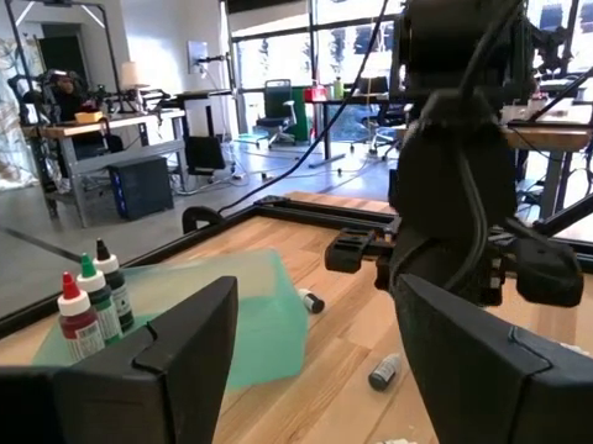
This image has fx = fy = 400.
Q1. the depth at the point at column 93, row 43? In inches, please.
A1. 149.8in

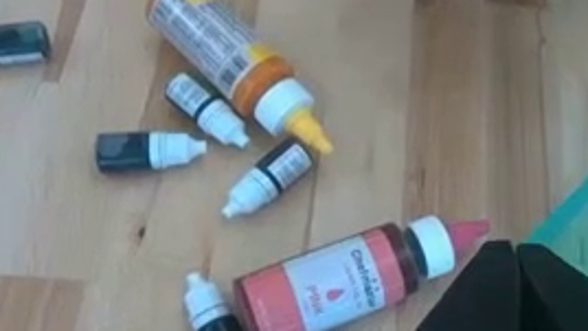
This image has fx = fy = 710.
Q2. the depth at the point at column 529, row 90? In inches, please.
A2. 15.3in

